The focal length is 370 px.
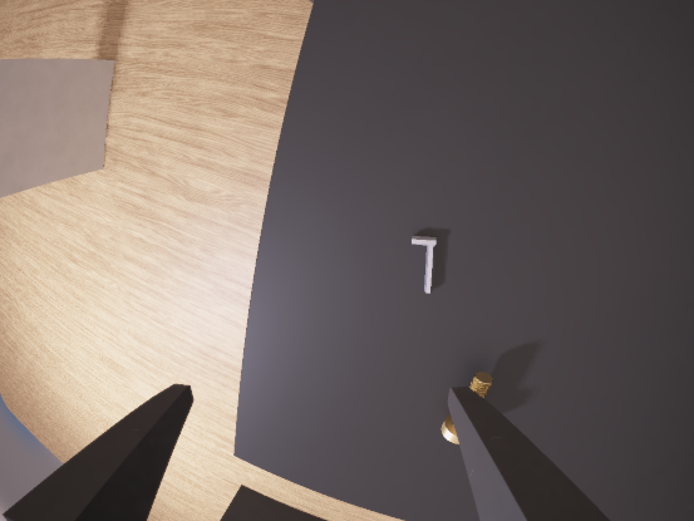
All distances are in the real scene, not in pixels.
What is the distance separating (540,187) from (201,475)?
2.553 meters

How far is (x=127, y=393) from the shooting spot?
1.904 m

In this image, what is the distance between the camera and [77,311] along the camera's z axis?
5.810 feet

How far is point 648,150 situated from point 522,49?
144 millimetres

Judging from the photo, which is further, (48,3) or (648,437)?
(48,3)

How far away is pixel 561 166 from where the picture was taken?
0.886ft

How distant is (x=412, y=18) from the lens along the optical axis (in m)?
0.259

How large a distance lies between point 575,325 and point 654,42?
0.284 metres

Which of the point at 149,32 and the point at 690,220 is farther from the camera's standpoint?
the point at 149,32

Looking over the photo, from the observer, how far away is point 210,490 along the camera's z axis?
208.3 centimetres

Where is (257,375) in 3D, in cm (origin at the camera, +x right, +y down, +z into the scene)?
(-11.3, 14.7, 44.3)

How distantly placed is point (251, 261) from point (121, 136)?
0.782 m

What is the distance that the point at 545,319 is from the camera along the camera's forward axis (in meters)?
0.321

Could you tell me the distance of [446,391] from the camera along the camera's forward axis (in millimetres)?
379

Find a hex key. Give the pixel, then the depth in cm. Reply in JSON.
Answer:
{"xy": [428, 259], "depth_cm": 32.5}

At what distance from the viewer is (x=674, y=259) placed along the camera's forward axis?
0.262m

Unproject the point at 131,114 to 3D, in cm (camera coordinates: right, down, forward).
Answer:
(-86.0, -57.7, 121.1)
